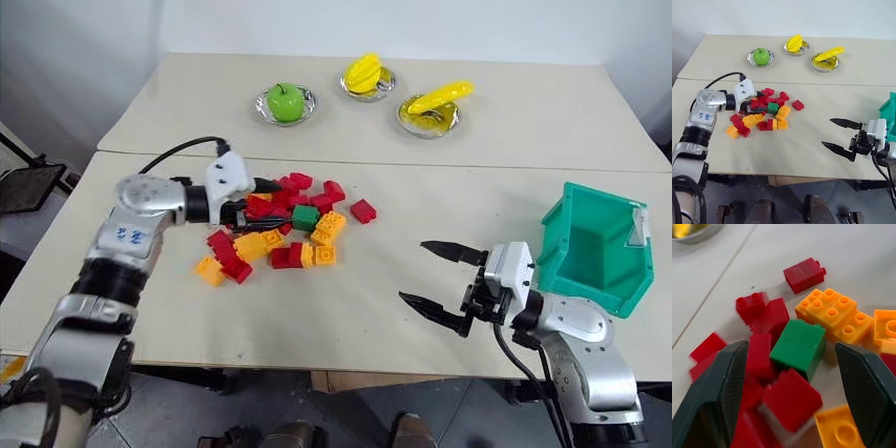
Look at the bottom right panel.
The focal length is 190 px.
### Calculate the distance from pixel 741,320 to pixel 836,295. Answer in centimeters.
11.6cm.

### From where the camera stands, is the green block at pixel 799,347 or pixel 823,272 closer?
The green block at pixel 799,347.

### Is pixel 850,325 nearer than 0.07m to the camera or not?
No.

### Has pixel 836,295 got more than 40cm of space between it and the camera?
No.

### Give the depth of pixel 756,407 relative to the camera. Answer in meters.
0.145m.

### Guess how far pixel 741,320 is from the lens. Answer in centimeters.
22.6cm.

